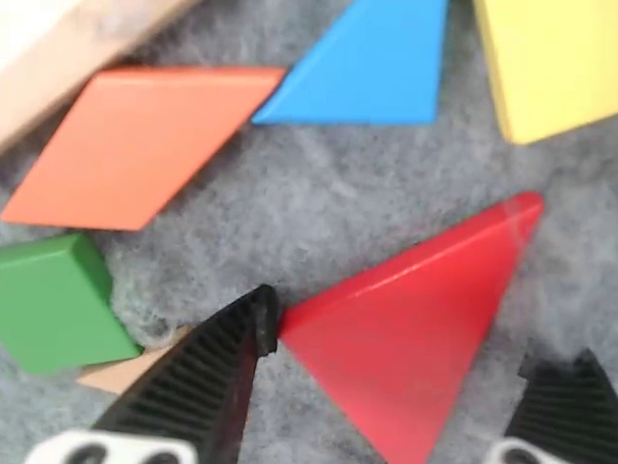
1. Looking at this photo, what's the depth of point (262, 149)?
Around 9.6 cm
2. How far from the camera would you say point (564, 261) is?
Around 9.9 cm
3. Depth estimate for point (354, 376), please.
Around 11.9 cm
